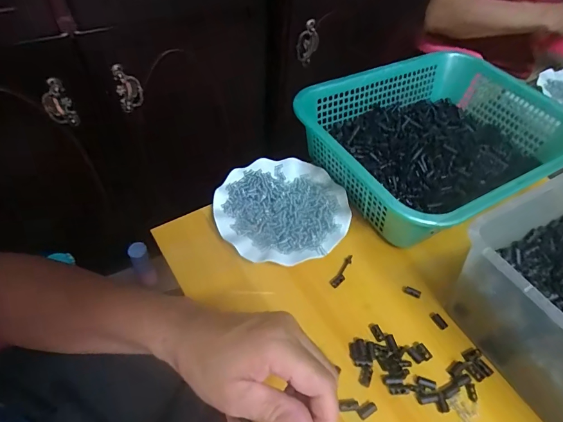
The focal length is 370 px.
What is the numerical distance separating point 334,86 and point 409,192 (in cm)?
20.6

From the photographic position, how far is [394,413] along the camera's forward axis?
36.6 cm

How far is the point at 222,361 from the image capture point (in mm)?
244

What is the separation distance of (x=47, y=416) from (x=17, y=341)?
11.2cm

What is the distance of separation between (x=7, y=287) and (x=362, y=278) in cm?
36.9

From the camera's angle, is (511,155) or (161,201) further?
(161,201)

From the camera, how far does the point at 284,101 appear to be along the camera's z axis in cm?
82.1

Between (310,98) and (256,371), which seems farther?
(310,98)

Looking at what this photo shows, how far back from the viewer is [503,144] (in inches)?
24.98

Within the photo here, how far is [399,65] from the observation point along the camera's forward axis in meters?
0.633

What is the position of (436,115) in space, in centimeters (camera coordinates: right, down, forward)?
(27.5, -17.0, 65.4)

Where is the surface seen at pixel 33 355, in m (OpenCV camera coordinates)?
(-0.289, 0.168, 0.430)

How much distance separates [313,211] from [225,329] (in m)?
0.276

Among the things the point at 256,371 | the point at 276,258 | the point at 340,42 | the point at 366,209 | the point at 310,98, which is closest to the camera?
the point at 256,371

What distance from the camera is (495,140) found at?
638 mm

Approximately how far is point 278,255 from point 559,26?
32.81 inches

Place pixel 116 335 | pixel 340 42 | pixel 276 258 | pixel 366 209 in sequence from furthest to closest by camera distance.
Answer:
pixel 340 42 → pixel 366 209 → pixel 276 258 → pixel 116 335

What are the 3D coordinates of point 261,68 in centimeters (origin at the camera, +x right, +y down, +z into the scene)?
(-4.0, -28.1, 72.5)

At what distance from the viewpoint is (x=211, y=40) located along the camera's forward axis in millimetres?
649

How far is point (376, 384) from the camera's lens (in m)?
0.383

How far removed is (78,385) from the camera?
0.414 metres

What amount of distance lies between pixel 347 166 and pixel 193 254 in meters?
0.231

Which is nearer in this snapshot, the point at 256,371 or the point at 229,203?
the point at 256,371
